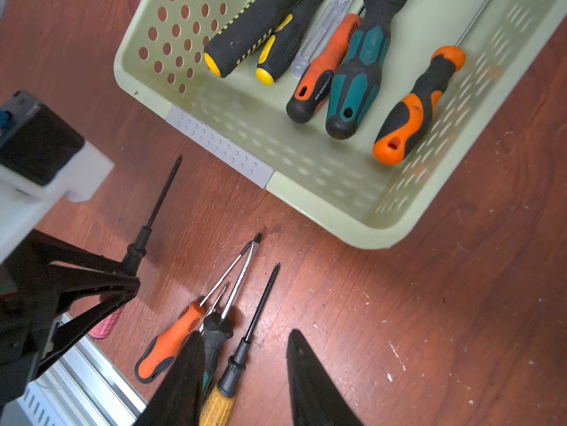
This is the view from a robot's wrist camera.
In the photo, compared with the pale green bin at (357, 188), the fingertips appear lower.
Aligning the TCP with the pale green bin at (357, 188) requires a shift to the right.
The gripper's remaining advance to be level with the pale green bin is 10.9 centimetres.
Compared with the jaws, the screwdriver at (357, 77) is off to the right.
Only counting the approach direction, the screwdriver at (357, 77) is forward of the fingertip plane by 11.9 centimetres.
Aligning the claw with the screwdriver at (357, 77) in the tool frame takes 7.1 centimetres to the right and 9.1 centimetres up.
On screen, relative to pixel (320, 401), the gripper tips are higher.
